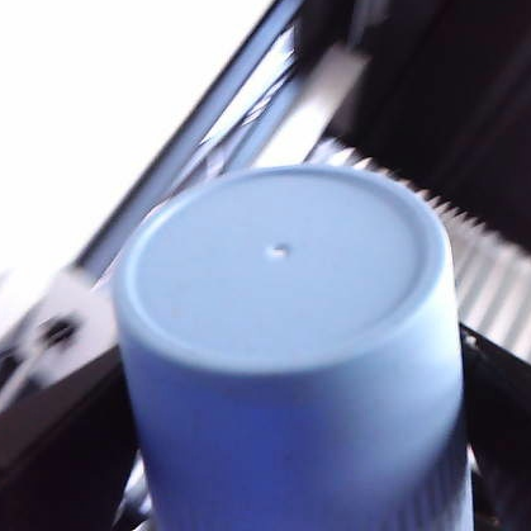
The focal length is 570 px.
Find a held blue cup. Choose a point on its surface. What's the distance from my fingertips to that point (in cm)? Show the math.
Where the fingertips would meet: pixel (301, 343), depth ≈ 13.3 cm
Held blue cup: pixel (293, 341), depth ≈ 8.1 cm
Forward = object depth - fingertip depth = 8.1 - 13.3 = -5.2 cm
Right of the fingertips ≈ -0.1 cm
Down from the fingertips ≈ -1.1 cm
Total distance = sqrt(forward^2 + right^2 + down^2) = sqrt((-5.2)^2 + (-0.1)^2 + (-1.1)^2) = 5.3 cm
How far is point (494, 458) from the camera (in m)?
0.11
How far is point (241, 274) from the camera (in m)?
0.09
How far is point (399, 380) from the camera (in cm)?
8.4
